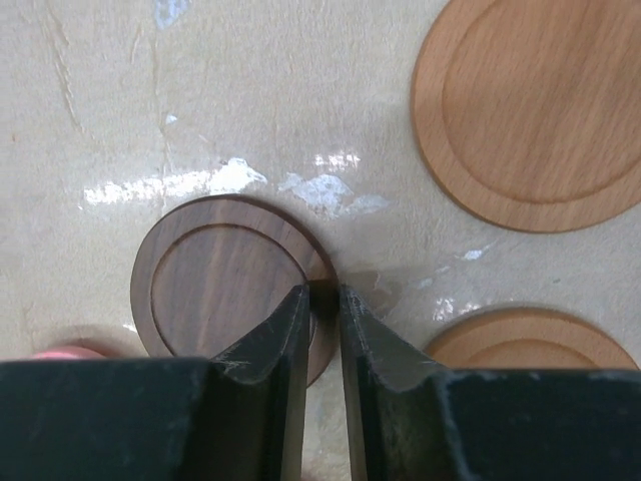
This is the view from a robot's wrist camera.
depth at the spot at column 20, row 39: 6 inches
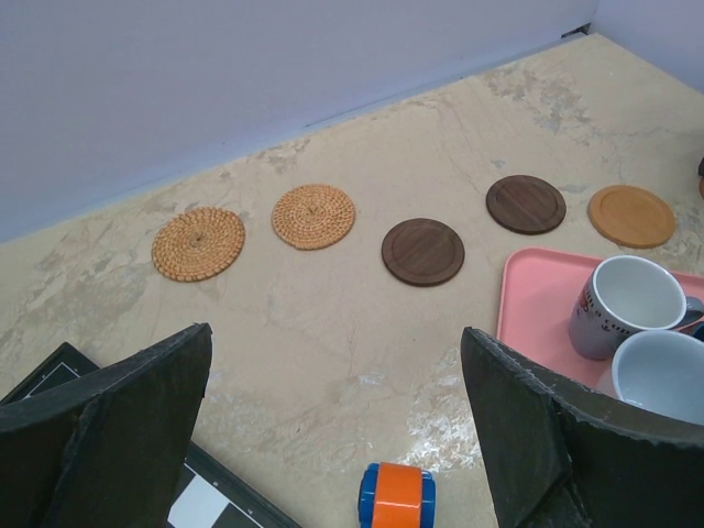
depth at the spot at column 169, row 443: 4 inches
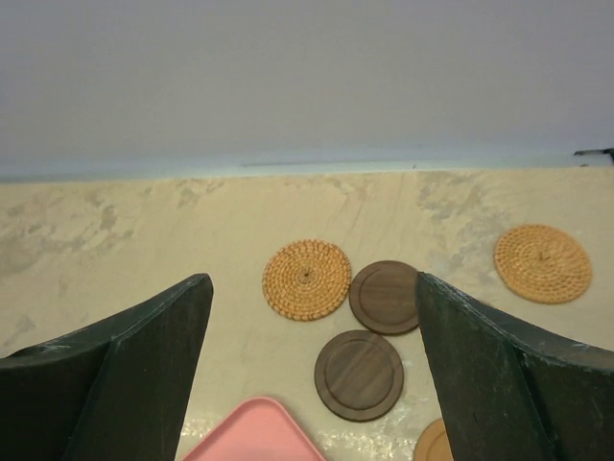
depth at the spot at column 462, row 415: 4 inches
